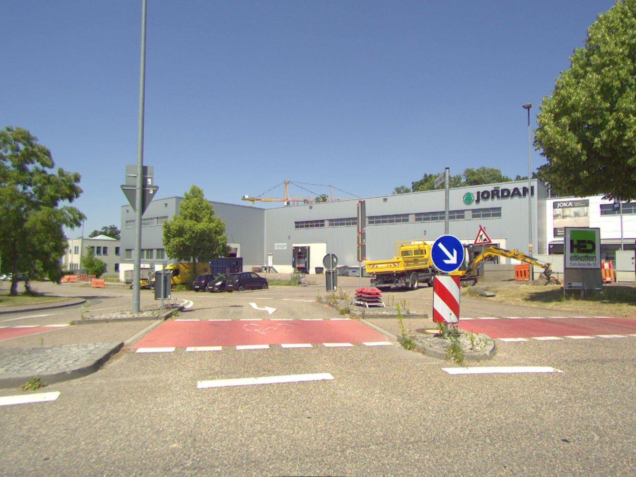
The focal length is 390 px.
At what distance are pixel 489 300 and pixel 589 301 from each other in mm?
3100

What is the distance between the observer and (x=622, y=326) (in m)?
8.26

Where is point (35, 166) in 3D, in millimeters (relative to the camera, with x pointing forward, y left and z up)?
(23565, 17184, 4203)

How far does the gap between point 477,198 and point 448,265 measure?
1785 inches

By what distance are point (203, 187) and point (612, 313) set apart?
33.6 meters

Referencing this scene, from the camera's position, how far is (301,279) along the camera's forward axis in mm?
35325

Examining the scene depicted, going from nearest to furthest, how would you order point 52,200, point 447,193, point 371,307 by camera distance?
point 371,307 < point 52,200 < point 447,193

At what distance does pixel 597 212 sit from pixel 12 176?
176ft

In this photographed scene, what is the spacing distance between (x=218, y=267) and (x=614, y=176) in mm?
44675

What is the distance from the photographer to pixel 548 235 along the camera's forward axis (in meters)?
47.5

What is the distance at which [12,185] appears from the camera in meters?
19.9

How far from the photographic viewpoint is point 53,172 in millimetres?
22157

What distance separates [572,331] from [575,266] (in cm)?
785

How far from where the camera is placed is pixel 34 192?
78.4 feet

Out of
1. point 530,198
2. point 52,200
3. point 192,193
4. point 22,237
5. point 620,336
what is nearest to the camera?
point 620,336

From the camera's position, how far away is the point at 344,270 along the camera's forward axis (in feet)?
188

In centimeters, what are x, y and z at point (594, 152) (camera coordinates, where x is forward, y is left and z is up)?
(1315, -916, 275)

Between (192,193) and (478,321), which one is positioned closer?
(478,321)

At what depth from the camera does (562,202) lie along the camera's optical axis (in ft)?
153

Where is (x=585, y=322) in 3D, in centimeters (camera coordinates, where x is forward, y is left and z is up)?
(883, -597, -180)

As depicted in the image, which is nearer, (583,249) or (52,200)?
(583,249)

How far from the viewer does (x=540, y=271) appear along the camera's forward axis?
2010 centimetres

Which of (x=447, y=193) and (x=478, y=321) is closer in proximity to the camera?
(x=478, y=321)
